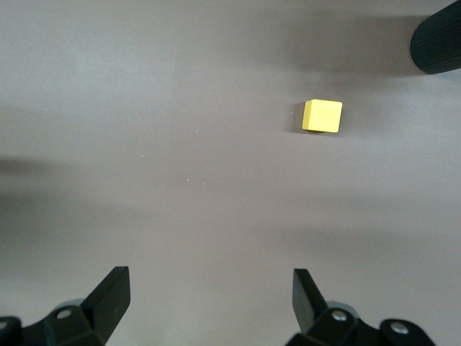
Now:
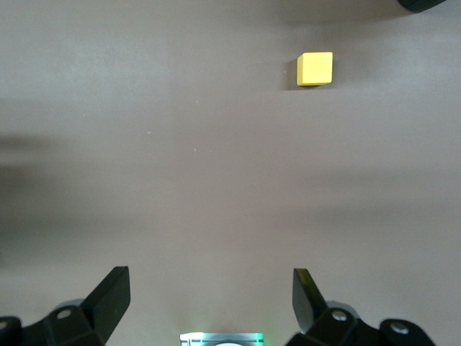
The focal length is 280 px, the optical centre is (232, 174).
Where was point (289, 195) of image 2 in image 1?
[279, 239]
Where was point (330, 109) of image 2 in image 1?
[332, 158]
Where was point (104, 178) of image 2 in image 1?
[89, 196]
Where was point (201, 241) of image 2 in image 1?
[181, 275]
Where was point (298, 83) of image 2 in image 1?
[303, 127]
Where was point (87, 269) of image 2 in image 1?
[55, 290]
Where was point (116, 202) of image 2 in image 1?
[97, 223]
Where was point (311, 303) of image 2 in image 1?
on the gripper
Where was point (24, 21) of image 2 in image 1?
[29, 26]
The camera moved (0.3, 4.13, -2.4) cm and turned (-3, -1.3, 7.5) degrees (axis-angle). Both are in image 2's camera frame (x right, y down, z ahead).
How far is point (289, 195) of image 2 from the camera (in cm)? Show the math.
Same point in image 1: (279, 239)
Lens distortion: small
Without the rotation = (279, 239) rotated by (3, 1.3, -7.5) degrees = (292, 217)
Parallax in y = 217 - 195 = 22 px
Pixels from centre = 217 - 174 = 43 px
Depth = (focal length × move down - pixels from centre × move ahead) / parallax = (280 × 4.13 - 43 × (-2.4)) / 22 = (1156.4 - (-103.2)) / 22 = 1259.6 / 22 = 57.3 cm
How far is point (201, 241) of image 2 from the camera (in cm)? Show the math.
Same point in image 1: (181, 275)
Lens distortion: small
Without the rotation = (181, 275) rotated by (3, 1.3, -7.5) degrees = (201, 264)
Parallax in y = 264 - 241 = 23 px
Pixels from centre = 264 - 174 = 90 px
Depth = (focal length × move down - pixels from centre × move ahead) / parallax = (280 × 4.13 - 90 × (-2.4)) / 23 = (1156.4 - (-216)) / 23 = 1372.4 / 23 = 59.7 cm
